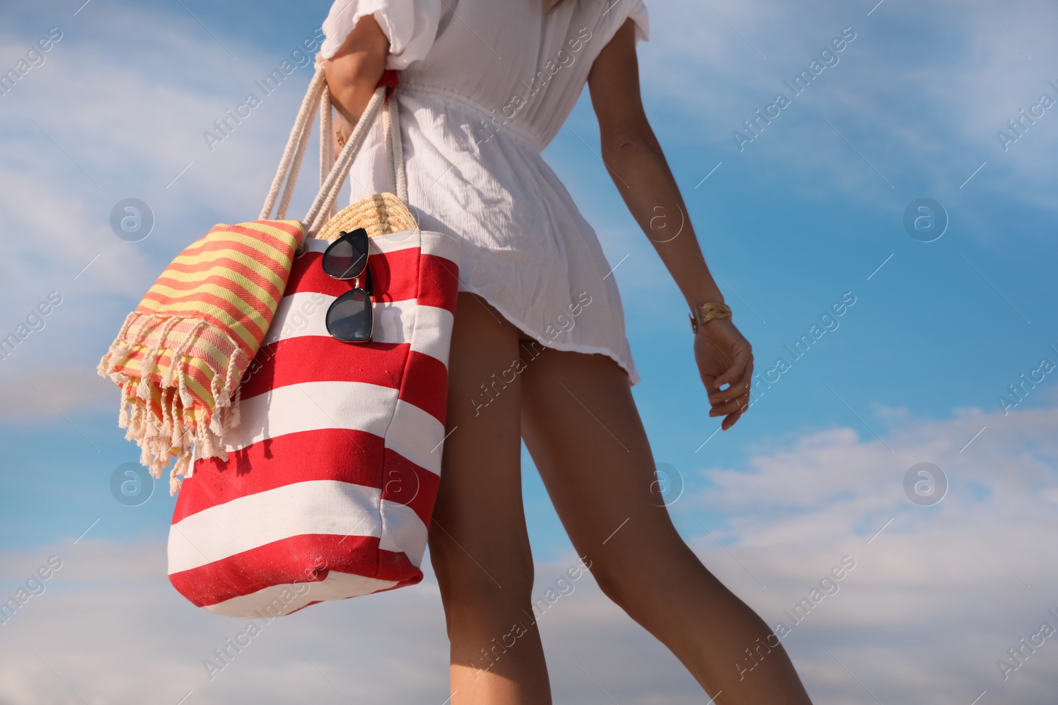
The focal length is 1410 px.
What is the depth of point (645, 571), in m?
1.728
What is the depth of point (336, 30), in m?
1.717
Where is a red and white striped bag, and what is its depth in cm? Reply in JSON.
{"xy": [329, 419], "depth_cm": 153.4}
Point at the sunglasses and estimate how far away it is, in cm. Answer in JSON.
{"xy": [358, 298], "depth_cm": 159.1}
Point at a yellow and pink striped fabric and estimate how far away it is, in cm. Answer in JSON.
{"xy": [198, 340], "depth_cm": 162.5}
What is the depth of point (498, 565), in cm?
157.3
